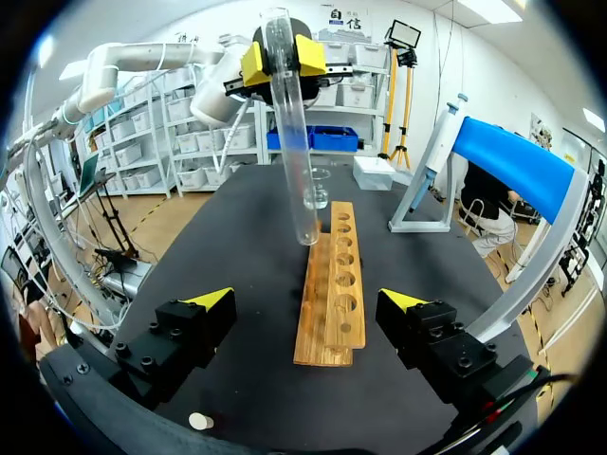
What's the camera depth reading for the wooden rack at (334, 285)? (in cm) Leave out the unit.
19.4
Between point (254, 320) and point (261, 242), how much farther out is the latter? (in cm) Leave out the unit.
13.8
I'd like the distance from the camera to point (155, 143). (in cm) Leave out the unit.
173.4
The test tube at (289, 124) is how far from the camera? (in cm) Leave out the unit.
11.7
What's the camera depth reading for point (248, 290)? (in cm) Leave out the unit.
28.5
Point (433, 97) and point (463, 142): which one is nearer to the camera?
point (463, 142)
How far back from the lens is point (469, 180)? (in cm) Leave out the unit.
111.6
